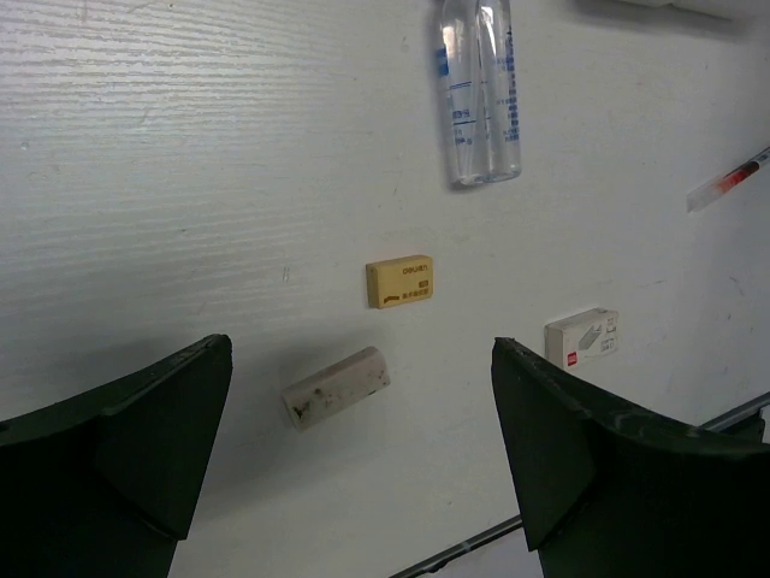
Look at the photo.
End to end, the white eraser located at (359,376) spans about 5.4cm.
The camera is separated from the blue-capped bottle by 22.1cm.
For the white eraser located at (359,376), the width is 2.1cm.
